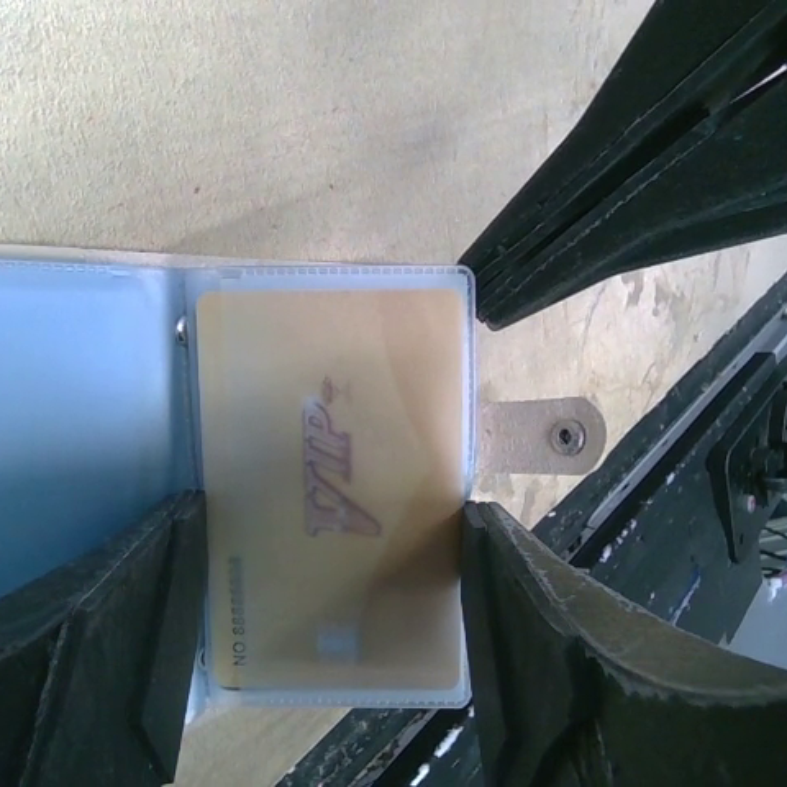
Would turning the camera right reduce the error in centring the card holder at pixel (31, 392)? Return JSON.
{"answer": "no"}

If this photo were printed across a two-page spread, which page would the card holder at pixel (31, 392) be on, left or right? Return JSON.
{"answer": "left"}

